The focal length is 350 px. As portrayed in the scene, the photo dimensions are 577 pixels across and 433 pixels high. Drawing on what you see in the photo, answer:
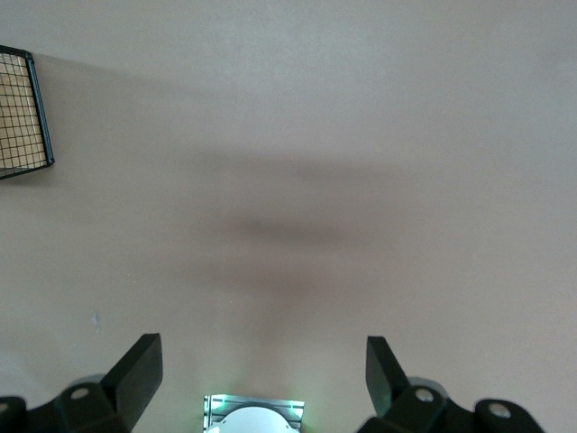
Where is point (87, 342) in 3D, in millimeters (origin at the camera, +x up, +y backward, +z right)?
(-229, -637, -374)

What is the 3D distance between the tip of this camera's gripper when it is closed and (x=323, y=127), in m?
0.402

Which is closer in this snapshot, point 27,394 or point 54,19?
point 54,19

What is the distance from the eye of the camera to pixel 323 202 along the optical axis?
0.550m

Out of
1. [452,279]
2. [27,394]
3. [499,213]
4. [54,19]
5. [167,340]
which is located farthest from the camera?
[27,394]

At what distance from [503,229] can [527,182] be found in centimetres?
8.2

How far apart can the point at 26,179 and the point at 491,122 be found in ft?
2.336

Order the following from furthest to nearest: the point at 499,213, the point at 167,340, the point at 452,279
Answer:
1. the point at 167,340
2. the point at 452,279
3. the point at 499,213

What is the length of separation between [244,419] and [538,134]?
693mm

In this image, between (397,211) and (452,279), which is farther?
(452,279)

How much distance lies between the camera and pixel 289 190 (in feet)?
1.784

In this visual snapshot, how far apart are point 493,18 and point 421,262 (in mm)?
369

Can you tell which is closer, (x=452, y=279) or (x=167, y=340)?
(x=452, y=279)

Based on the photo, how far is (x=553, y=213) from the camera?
0.558 m

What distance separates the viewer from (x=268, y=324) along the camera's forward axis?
62.4cm

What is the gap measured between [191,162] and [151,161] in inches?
2.38

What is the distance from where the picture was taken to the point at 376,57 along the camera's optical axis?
1.580 ft

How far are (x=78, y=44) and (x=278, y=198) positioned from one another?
350 mm

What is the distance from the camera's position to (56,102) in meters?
0.500

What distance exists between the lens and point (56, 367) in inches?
25.80

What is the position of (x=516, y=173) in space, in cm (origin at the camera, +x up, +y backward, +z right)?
(6.9, -53.6, 34.9)

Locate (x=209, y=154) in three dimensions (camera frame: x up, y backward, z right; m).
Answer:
(0.095, -0.525, -0.122)

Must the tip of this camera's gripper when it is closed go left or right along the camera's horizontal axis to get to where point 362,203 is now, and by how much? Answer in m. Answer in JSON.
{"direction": "right", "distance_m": 0.124}

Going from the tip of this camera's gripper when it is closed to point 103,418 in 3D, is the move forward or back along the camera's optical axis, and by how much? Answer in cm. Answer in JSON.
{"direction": "back", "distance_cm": 6.9}

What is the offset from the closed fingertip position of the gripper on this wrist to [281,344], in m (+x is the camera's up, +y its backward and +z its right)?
(-0.171, -0.474, -0.006)

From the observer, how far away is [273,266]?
23.09 inches

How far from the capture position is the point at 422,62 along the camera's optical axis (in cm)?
48.4
